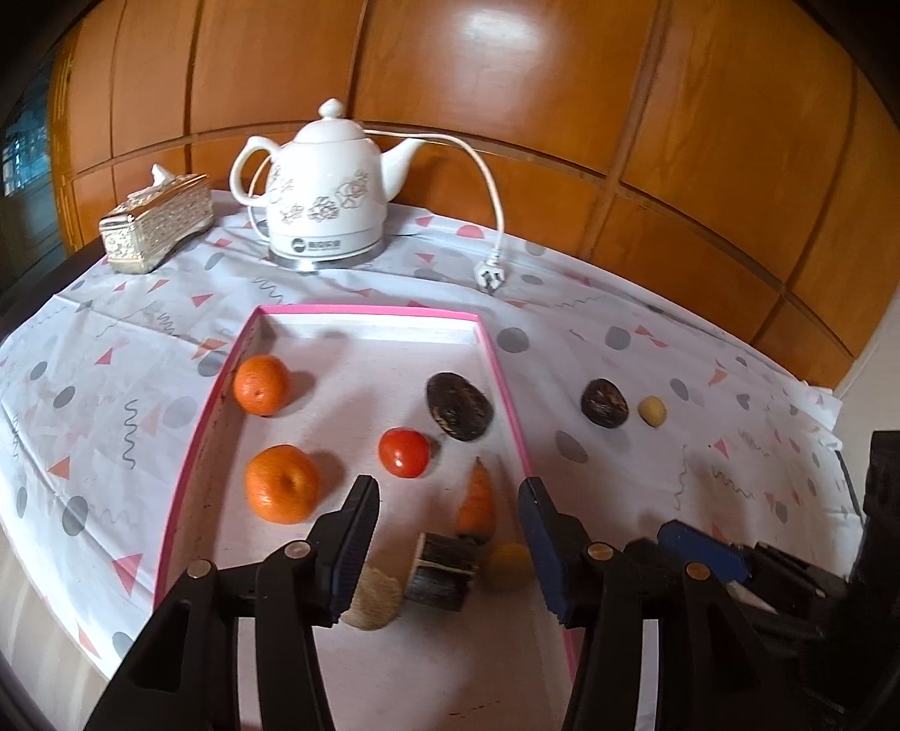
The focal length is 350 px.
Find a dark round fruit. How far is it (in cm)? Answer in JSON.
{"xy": [460, 409], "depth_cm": 20.6}
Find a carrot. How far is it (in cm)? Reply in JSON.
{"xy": [476, 519], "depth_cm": 16.9}
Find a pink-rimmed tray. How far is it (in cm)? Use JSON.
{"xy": [489, 666], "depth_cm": 12.9}
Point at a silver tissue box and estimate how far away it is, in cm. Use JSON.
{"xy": [185, 214], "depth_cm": 35.0}
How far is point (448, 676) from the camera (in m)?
0.123
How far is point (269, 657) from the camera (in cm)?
4.4
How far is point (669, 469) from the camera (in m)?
0.248
